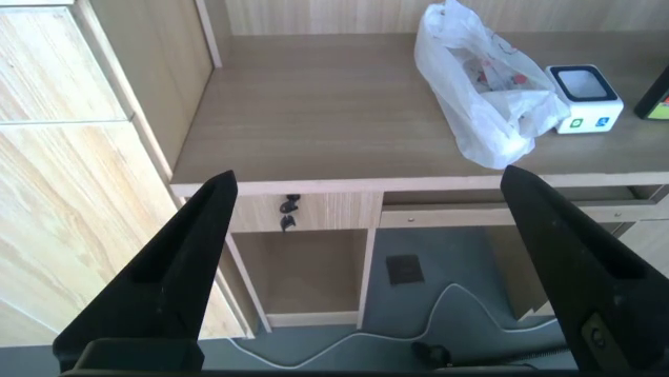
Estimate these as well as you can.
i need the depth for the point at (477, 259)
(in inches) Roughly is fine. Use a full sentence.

The point at (477, 259) lies at roughly 41in from the camera.

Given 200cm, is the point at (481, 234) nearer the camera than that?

yes

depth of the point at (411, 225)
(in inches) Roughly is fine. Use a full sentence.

The point at (411, 225) has a depth from the camera of 22in.

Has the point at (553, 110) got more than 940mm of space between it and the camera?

no

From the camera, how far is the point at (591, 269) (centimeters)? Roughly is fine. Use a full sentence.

The estimated depth of the point at (591, 269) from the camera is 8cm.

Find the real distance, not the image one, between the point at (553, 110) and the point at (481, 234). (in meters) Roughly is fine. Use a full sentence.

In the real scene, the point at (553, 110) and the point at (481, 234) are separated by 0.75m, point to point.

